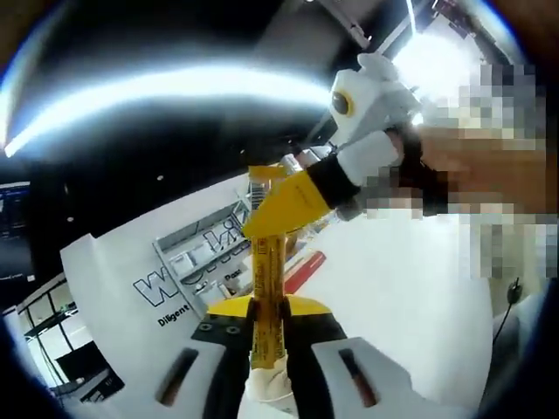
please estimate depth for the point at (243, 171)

About 3.97 meters.

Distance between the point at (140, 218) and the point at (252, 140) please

About 2.45 meters.

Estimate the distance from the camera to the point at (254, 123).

About 2.86 meters.

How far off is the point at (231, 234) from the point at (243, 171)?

About 1.53 meters.

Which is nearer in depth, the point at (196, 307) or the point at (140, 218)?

The point at (196, 307).

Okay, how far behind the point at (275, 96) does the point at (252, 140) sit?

About 0.69 meters.

